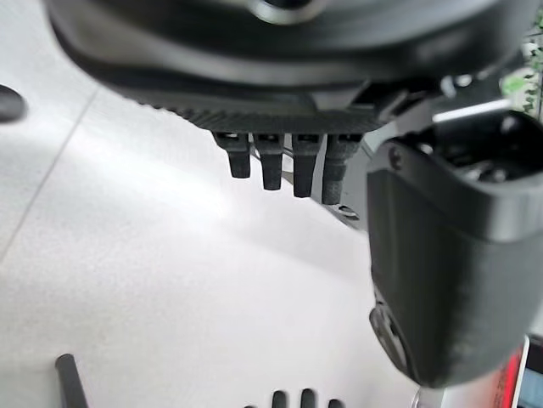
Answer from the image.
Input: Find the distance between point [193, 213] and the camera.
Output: roughly 67.1 centimeters
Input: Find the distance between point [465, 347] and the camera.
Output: roughly 7.5 centimeters
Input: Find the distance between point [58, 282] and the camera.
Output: roughly 49.6 centimeters
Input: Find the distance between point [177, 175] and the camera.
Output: roughly 62.8 centimeters
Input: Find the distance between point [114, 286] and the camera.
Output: roughly 56.5 centimeters
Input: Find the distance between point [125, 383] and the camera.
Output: roughly 60.8 centimeters
